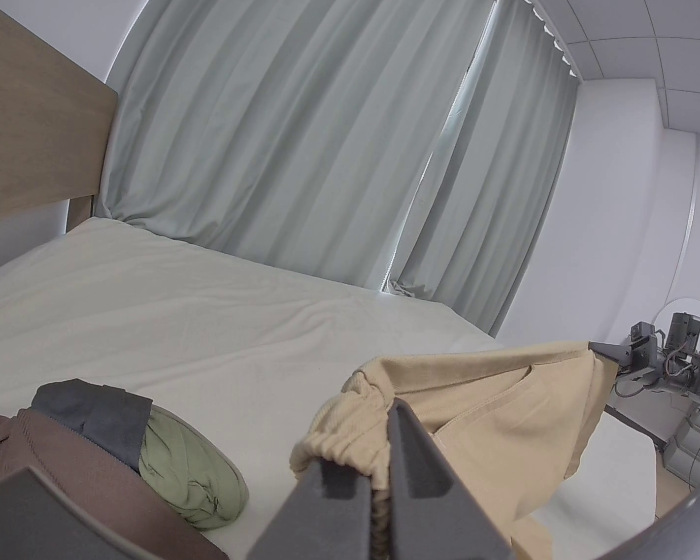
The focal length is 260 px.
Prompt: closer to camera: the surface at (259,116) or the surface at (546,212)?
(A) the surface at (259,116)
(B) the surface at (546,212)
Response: (A)

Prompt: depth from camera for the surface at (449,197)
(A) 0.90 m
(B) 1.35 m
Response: (B)

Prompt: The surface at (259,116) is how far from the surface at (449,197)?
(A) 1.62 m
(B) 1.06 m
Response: (B)

